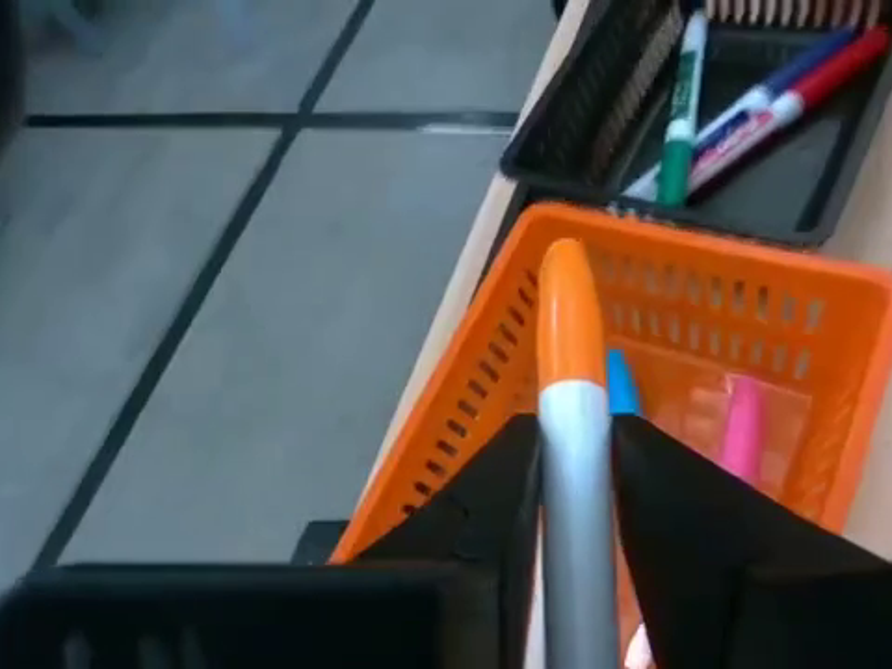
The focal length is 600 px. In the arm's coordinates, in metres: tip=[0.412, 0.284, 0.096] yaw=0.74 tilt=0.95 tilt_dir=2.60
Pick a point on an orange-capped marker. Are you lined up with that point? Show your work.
Orange-capped marker: at (573, 419)
Where the gripper would land if lowered straight down: (580, 445)
Error right in the picture ~ 0.002 m
Error up in the picture ~ -0.001 m
Picture right, in the arm's axes = (cos(yaw), sin(yaw)) = (cos(0.74), sin(0.74)) = (0.738, 0.674)
Picture up, in the arm's axes = (-sin(yaw), cos(yaw)) = (-0.674, 0.738)
Move = error right * picture right + error up * picture up = 0.002 * (0.738, 0.674) + (-0.001) * (-0.674, 0.738) = (0.002, 0.001) m
Target = tip + move = (0.412, 0.284) + (0.002, 0.001) = (0.414, 0.285) m
Distance to move = sqrt(0.002**2 + 0.001**2) = 0.002 m
Lined up (within 0.02 m)? 0.002 < 0.02, so yes
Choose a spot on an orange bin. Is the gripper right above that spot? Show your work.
Orange bin: at (800, 318)
Where the gripper would land if lowered straight down: (580, 445)
Error right in the picture ~ 0.049 m
Error up in the picture ~ 0.053 m
Picture right, in the arm's axes = (cos(yaw), sin(yaw)) = (cos(0.74), sin(0.74)) = (0.738, 0.674)
Picture up, in the arm's axes = (-sin(yaw), cos(yaw)) = (-0.674, 0.738)
Move = error right * picture right + error up * picture up = 0.049 * (0.738, 0.674) + 0.053 * (-0.674, 0.738) = (0.000, 0.072) m
Target = tip + move = (0.412, 0.284) + (0.000, 0.072) = (0.412, 0.356) m
Distance to move = sqrt(0.000**2 + 0.072**2) = 0.072 m
Lined up (within 0.02 m)? 0.072 >= 0.02, so no
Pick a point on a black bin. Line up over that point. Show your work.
Black bin: at (781, 183)
Where the gripper would land if lowered straight down: (580, 445)
Error right in the picture ~ 0.058 m
Error up in the picture ~ 0.132 m
Picture right, in the arm's axes = (cos(yaw), sin(yaw)) = (cos(0.74), sin(0.74)) = (0.738, 0.674)
Picture up, in the arm's axes = (-sin(yaw), cos(yaw)) = (-0.674, 0.738)
Move = error right * picture right + error up * picture up = 0.058 * (0.738, 0.674) + 0.132 * (-0.674, 0.738) = (-0.046, 0.137) m
Target = tip + move = (0.412, 0.284) + (-0.046, 0.137) = (0.366, 0.421) m
Distance to move = sqrt((-0.046)**2 + 0.137**2) = 0.145 m
Lined up already (within 0.02 m)? 0.145 >= 0.02, so no
